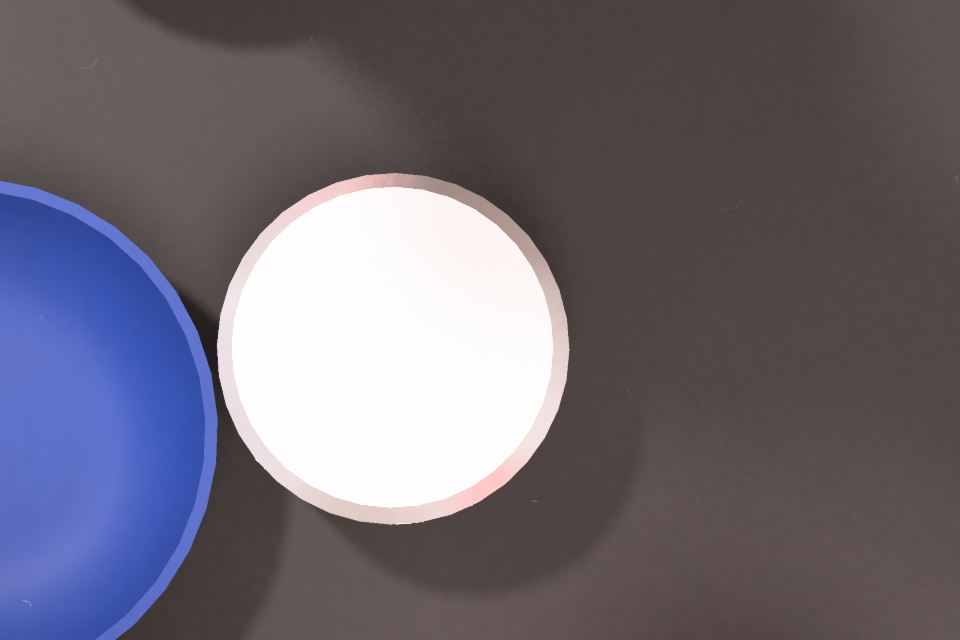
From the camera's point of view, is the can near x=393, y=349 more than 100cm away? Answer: no
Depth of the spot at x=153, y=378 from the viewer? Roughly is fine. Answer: 56cm
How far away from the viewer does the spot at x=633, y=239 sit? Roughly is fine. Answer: 57cm
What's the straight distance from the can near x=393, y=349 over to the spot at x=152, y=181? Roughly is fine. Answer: 9cm
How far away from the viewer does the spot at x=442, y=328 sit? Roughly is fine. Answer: 54cm
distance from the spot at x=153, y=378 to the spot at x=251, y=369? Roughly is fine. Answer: 4cm
